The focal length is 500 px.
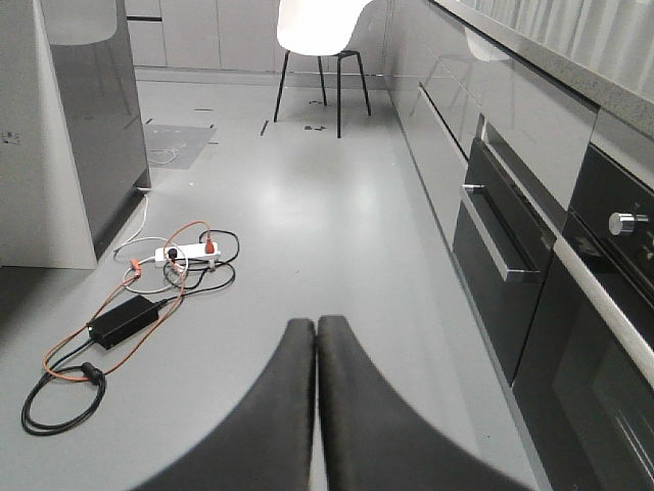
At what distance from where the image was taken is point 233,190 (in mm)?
2350

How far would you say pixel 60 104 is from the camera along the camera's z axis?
58.74 inches

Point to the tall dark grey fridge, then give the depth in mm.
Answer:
[97, 134], 1776 mm

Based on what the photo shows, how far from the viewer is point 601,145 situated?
822mm

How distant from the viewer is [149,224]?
207.3 centimetres

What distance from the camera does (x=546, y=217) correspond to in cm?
101.7

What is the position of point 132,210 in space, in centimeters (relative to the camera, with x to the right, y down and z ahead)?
(-77.5, -6.1, 216.2)

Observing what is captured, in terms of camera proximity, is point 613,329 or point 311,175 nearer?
point 613,329

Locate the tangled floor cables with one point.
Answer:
(154, 297)

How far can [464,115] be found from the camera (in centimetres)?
162.5

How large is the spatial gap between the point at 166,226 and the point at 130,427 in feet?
3.275

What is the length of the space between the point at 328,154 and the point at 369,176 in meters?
0.338

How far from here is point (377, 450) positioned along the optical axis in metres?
0.070

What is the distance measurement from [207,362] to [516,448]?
0.797 metres

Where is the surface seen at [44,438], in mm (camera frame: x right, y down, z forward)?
(-620, 491, 1171)

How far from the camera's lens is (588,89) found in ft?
2.812

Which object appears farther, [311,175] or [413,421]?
[311,175]

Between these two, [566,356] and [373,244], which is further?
[373,244]
